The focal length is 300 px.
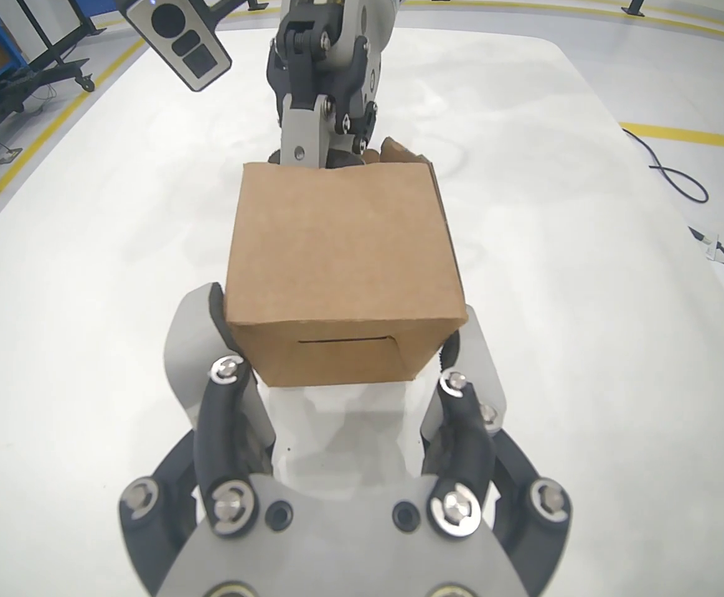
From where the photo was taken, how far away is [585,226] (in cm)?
22.9

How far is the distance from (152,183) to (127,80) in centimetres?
23.9

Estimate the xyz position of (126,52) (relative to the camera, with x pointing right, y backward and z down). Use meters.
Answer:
(-1.723, -1.970, -1.811)

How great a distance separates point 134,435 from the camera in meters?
0.145

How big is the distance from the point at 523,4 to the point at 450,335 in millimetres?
3223

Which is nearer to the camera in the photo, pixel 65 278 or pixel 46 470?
pixel 46 470

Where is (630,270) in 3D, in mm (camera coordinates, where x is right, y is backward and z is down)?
(188, -208, -20)

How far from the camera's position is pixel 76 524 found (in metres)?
0.122

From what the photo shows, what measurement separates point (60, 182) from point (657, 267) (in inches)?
19.87

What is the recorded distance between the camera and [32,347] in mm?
169

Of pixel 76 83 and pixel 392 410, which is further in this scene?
pixel 76 83

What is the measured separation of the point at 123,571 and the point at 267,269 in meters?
0.154

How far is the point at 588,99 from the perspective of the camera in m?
0.334

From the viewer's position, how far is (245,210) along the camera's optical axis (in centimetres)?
11.2

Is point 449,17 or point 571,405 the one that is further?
point 449,17

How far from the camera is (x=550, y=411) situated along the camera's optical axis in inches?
6.17

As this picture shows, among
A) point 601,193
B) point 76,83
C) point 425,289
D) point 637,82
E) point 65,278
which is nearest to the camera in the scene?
point 425,289

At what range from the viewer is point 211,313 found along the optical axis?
9.0 centimetres

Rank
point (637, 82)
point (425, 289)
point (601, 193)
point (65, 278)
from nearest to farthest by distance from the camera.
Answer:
point (425, 289)
point (65, 278)
point (601, 193)
point (637, 82)

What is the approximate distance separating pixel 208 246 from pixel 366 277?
163 millimetres

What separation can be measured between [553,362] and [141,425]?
232mm

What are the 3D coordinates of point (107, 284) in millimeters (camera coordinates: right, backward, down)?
(-179, -195, -10)

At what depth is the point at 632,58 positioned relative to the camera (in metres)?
1.669
